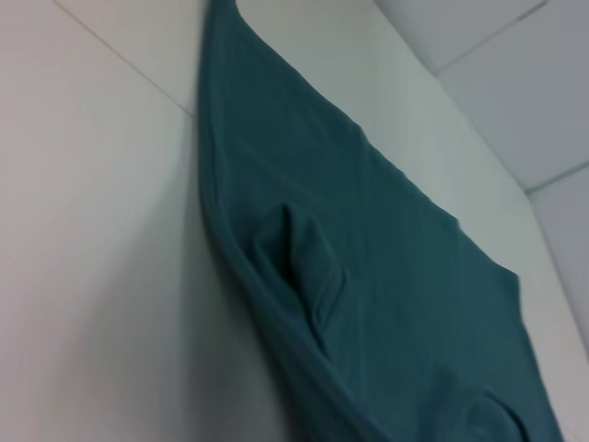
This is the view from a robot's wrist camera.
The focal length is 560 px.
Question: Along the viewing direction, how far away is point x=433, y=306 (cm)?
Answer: Around 48.0 cm.

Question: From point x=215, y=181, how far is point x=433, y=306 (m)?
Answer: It comes to 0.256 m.

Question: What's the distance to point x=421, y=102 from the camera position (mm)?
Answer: 794 mm from the camera.

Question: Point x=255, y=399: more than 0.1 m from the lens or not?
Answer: Yes.

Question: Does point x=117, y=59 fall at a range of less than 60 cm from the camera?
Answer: Yes.

